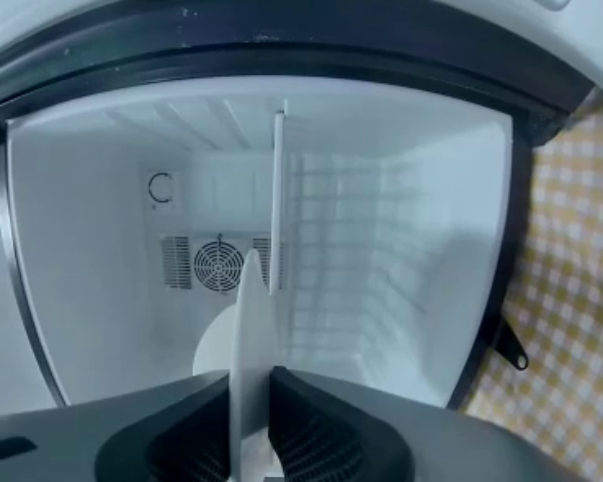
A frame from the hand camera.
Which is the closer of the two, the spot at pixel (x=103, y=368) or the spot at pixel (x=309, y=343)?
Pretty sure it's the spot at pixel (x=103, y=368).
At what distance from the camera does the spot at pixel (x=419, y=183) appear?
Somewhere near 0.280 m.
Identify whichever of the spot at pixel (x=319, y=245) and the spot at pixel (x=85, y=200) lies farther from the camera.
The spot at pixel (x=319, y=245) is the more distant one.
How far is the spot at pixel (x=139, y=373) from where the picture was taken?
It's roughly 0.315 m from the lens.
